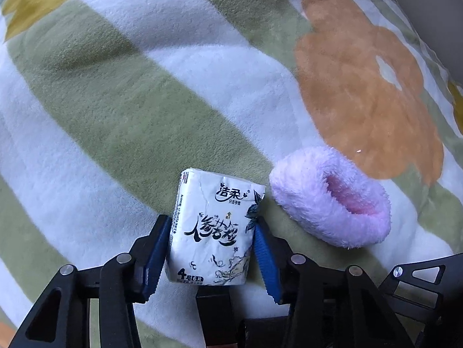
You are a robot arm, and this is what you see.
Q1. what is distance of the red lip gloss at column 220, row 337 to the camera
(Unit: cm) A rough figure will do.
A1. 9

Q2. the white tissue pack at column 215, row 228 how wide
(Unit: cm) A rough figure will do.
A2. 4

